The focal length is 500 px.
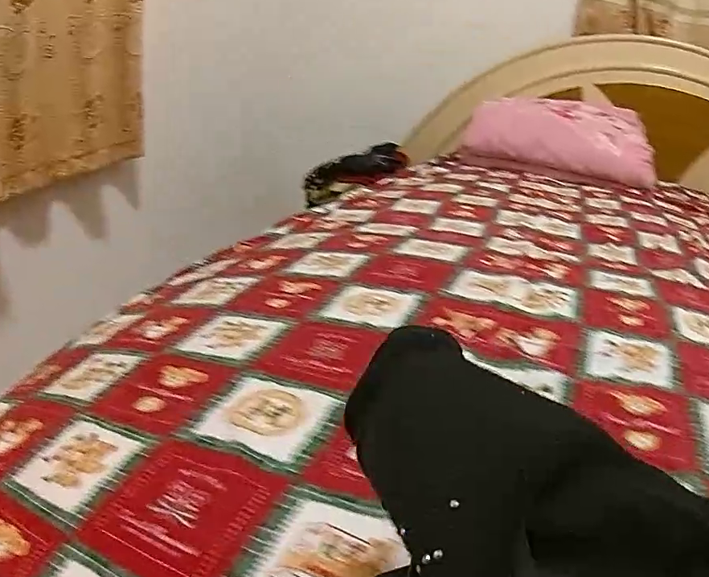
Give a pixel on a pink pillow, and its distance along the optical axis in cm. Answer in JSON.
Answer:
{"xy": [559, 138], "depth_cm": 126.0}

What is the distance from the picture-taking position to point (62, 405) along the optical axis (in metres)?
0.346

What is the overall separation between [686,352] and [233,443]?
0.381m

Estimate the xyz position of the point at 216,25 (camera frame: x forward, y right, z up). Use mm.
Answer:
(1464, -501, 899)

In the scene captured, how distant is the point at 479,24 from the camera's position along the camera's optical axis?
1613mm

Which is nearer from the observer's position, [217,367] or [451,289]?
[217,367]

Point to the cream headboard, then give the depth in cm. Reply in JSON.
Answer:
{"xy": [685, 63], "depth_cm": 129.4}

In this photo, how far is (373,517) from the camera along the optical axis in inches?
9.18

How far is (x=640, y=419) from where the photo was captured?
29.1 centimetres

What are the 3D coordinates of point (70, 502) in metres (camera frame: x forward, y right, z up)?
(0.244, -0.179, -0.112)

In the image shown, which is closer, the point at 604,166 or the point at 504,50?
the point at 604,166

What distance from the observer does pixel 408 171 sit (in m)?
1.354

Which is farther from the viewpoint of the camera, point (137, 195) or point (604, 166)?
point (137, 195)

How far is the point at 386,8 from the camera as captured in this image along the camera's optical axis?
1740mm

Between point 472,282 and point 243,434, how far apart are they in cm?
31.8

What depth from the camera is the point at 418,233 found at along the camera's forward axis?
71.3 cm

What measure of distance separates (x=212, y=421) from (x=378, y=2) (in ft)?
6.221

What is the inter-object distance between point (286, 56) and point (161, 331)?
169.4 cm

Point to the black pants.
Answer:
(620,515)

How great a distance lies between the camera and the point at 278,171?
6.393ft
